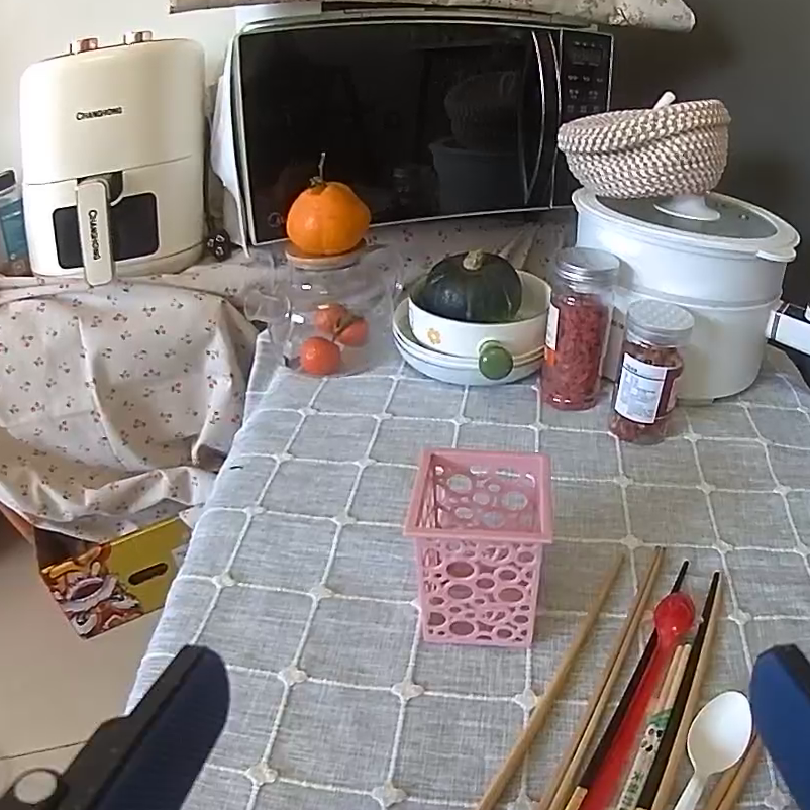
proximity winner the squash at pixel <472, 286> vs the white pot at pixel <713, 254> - the white pot
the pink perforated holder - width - 2.7 inches
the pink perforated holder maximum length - 4.6 inches
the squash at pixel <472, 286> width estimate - 4.1 inches
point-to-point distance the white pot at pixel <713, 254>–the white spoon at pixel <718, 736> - 15.3 inches
